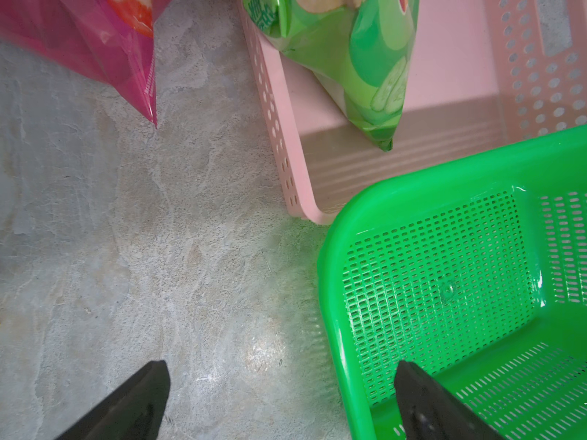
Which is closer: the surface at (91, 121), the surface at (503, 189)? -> surface at (91, 121)
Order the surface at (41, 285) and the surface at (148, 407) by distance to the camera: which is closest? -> surface at (148, 407)
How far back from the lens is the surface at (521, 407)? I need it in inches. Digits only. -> 9.7
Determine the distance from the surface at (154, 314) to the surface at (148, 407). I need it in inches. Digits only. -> 5.8
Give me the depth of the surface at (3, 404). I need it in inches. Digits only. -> 6.8
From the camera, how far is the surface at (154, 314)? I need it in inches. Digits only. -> 8.0
